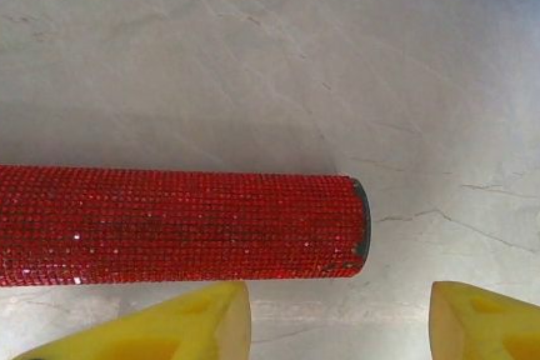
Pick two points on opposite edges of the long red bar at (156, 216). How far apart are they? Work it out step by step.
True size ~ 3.6 cm
Edges: (156, 171), (156, 280)
Apparent size = 280 - 171 = 109 px
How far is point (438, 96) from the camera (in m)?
0.215
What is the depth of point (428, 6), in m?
0.208
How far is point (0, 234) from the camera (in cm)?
14.5
